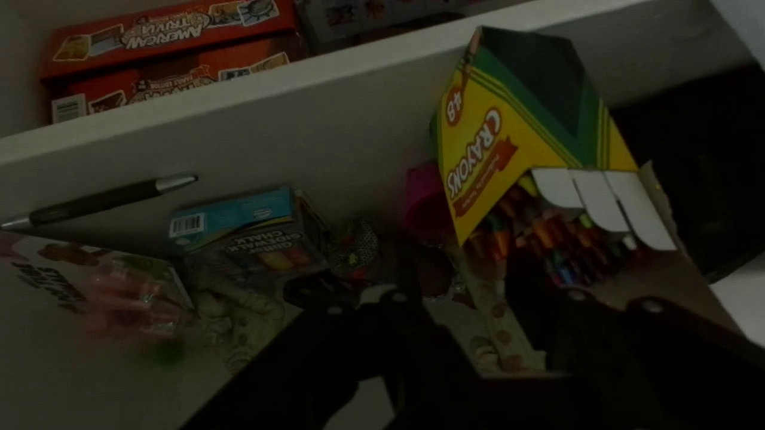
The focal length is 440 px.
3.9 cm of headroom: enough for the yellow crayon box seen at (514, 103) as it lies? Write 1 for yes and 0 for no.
0
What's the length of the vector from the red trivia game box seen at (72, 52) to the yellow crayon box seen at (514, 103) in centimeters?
~46.6 cm
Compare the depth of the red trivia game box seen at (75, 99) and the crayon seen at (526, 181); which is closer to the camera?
That's the crayon.
